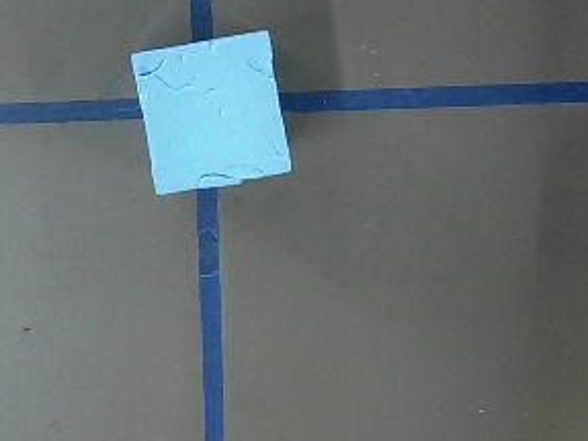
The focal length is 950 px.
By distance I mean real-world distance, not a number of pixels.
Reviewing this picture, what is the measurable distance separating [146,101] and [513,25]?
7.29 inches

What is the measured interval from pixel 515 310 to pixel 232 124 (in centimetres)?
18.8

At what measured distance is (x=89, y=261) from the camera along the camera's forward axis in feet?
1.538

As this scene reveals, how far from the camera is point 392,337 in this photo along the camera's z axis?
0.494 metres

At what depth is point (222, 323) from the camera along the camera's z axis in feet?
1.584

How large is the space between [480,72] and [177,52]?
0.157 meters

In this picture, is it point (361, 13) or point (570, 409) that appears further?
point (570, 409)

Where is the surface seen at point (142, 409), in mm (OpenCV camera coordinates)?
(-78, 98, 487)

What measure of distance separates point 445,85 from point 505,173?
0.053 m

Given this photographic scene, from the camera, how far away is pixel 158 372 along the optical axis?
484 millimetres

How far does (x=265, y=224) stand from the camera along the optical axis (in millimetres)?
475

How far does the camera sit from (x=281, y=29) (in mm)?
457

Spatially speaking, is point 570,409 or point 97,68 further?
point 570,409

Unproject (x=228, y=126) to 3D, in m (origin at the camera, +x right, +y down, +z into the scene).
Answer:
(-0.028, -0.040, 0.404)

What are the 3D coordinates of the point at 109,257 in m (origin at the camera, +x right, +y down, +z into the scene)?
(-0.092, 0.018, 0.470)

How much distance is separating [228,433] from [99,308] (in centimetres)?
9.4

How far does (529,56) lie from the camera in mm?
473

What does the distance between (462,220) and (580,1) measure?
0.118 m

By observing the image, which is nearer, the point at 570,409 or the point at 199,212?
the point at 199,212

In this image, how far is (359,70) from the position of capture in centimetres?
46.5

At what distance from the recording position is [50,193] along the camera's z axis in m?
0.460
